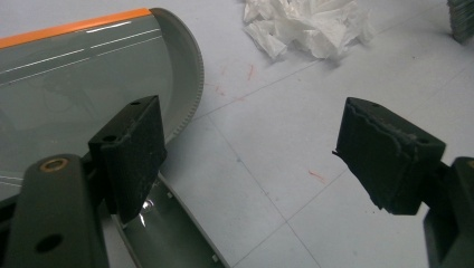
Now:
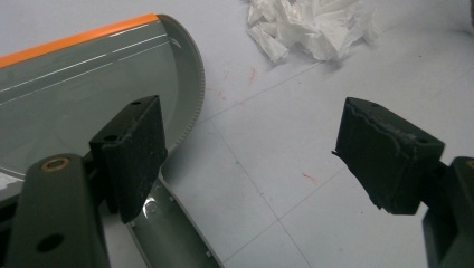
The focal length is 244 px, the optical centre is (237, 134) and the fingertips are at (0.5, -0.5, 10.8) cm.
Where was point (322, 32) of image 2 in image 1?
[320, 30]
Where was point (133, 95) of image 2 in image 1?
[123, 88]
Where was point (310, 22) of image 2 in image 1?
[308, 19]
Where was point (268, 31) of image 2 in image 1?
[266, 28]
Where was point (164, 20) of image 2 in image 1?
[159, 14]
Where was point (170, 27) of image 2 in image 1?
[165, 21]
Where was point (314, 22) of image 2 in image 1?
[312, 20]
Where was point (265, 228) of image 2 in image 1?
[272, 231]
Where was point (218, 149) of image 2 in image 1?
[217, 145]
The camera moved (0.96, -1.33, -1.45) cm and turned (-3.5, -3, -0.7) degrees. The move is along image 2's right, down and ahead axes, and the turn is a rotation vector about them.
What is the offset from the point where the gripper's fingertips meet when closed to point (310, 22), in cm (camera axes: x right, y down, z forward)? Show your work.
Match in image 1: (308, 19)
Lens distortion: small
Corrected for the turn = (308, 19) rotated by (3.5, 3, 0.7) degrees = (326, -1)
Parallax in y = -1 − 22 = -23 px
Pixels from centre = -1 − 134 = -135 px
Depth = (focal length × move down − pixels from centre × move ahead) ÷ parallax = (244 × (-1.33) − (-135) × (-1.45)) ÷ (-23) = (-324.52 − 195.75) ÷ (-23) = -520.27 ÷ (-23) = 22.6 cm
Right of the camera = (x − centre x) × depth ÷ focal length = (310 − 237) × 22.6 ÷ 244 = 6.8 cm
Down from the camera = (y − centre y) × depth ÷ focal length = (22 − 134) × 22.6 ÷ 244 = -10.4 cm
From the fingertips = (right, down, depth) − fingertips = (6.8, -10.4, 22.6) − (0.5, -0.5, 10.8) = (6.3, -9.9, 11.8) cm
If I closed now, would that point be between the fingertips? no
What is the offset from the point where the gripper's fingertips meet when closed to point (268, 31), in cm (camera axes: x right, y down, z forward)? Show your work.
Match in image 1: (266, 28)
Lens distortion: small
Corrected for the turn = (266, 28) rotated by (3.5, 3, 0.7) degrees = (282, 9)
Parallax in y = 9 − 31 = -22 px
Pixels from centre = 9 − 134 = -125 px
Depth = (focal length × move down − pixels from centre × move ahead) ÷ parallax = (244 × (-1.33) − (-125) × (-1.45)) ÷ (-22) = (-324.52 − 181.25) ÷ (-22) = -505.77 ÷ (-22) = 23.0 cm
Right of the camera = (x − centre x) × depth ÷ focal length = (268 − 237) × 23.0 ÷ 244 = 2.9 cm
Down from the camera = (y − centre y) × depth ÷ focal length = (31 − 134) × 23.0 ÷ 244 = -9.7 cm
From the fingertips = (right, down, depth) − fingertips = (2.9, -9.7, 23.0) − (0.5, -0.5, 10.8) = (2.4, -9.2, 12.2) cm
If I closed now, would that point be between the fingertips? no
